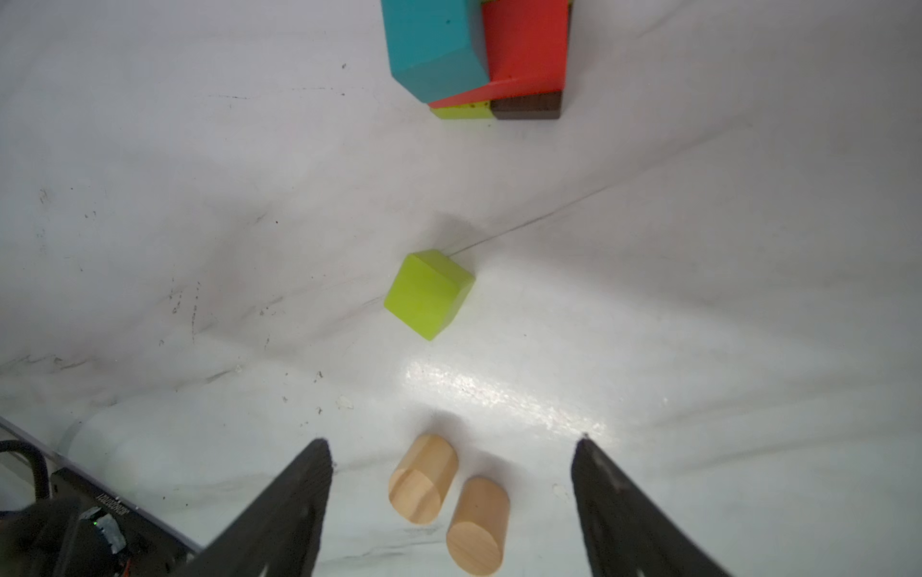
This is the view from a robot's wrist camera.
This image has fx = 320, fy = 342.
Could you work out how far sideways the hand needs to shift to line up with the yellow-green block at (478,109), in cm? 1.5 cm to the right
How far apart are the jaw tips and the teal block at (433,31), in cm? approximately 12.4 cm
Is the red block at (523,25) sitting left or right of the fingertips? right
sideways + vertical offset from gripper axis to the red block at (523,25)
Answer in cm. 3.0 cm to the right, 11.1 cm up
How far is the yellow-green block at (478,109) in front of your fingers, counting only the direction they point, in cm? approximately 10.2 cm
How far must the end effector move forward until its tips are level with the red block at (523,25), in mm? approximately 85 mm
